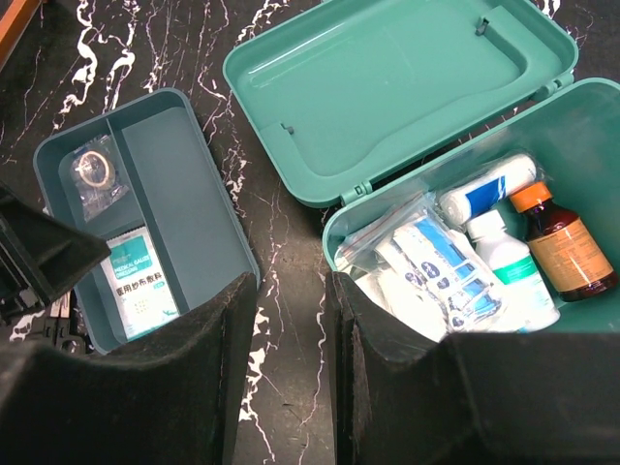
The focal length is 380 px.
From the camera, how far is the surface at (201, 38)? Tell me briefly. Depth: 392mm.
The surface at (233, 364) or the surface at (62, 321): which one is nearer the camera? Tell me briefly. The surface at (233, 364) is closest.
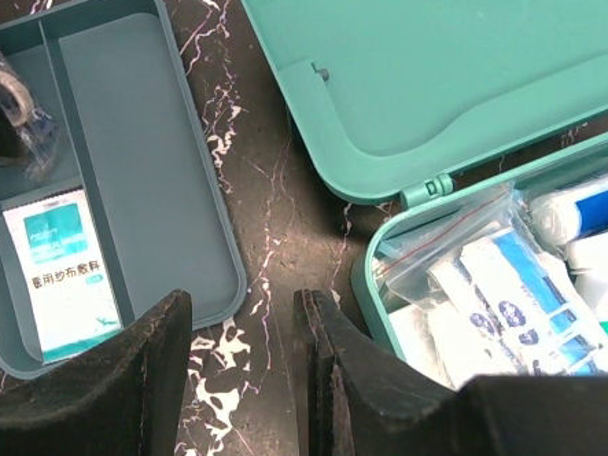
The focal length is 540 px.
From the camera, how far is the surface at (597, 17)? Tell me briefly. Depth: 264mm.
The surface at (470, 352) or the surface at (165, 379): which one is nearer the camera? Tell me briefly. The surface at (165, 379) is closest.
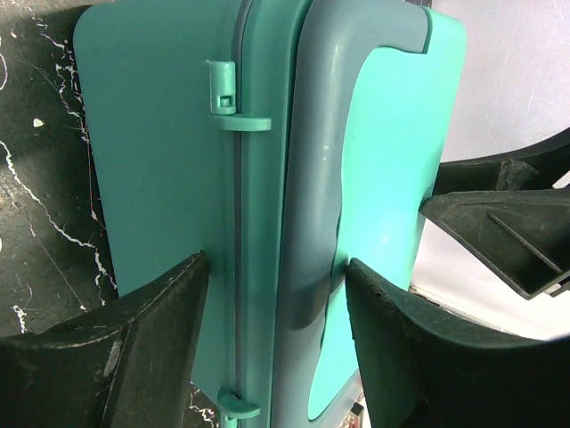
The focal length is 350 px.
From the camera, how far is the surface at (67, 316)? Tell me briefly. Depth: 220mm.
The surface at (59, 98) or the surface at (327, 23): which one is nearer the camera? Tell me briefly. The surface at (327, 23) is closest.
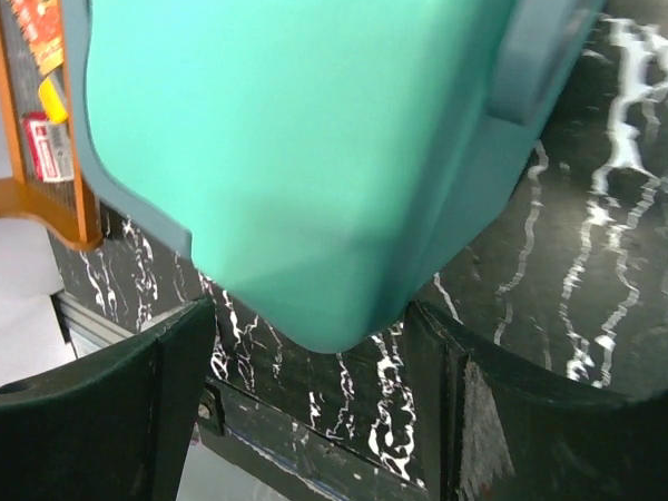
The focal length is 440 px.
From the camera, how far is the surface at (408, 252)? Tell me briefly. Depth: 116mm.
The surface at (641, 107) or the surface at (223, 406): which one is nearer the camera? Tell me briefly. The surface at (641, 107) is closest.
